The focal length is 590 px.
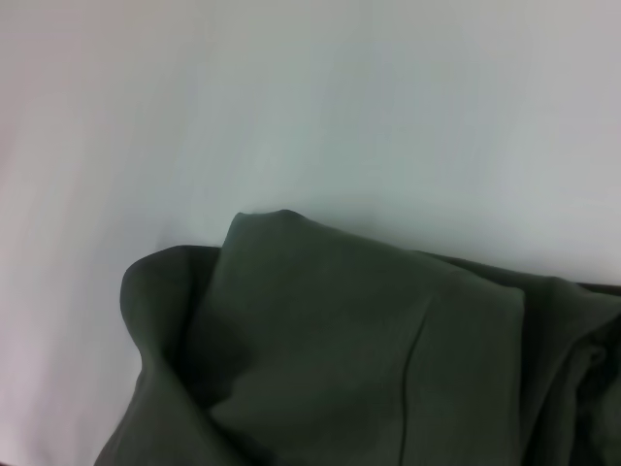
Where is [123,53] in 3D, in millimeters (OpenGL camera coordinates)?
(-161, 151, -494)

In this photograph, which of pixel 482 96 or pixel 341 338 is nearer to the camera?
pixel 341 338

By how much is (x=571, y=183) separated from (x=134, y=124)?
12.70 inches

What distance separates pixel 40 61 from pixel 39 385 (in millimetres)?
310

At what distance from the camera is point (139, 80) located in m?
0.47

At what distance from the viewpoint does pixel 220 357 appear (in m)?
0.28

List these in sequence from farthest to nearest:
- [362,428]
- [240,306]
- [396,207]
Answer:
[396,207] > [240,306] > [362,428]

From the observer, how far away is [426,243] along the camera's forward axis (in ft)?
1.03

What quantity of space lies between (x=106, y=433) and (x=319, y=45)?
290 mm

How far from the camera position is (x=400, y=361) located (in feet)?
0.76

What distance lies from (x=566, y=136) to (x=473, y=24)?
91 millimetres

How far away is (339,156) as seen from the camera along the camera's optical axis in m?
0.36

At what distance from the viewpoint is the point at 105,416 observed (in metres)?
0.39

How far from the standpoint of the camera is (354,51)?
37.7cm

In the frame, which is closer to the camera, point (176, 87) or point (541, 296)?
point (541, 296)

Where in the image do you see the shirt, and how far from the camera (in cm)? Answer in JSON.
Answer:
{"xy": [369, 360], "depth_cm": 23.9}

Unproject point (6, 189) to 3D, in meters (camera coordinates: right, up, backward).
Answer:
(-0.276, 0.041, -0.529)

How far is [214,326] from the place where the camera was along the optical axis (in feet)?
0.94
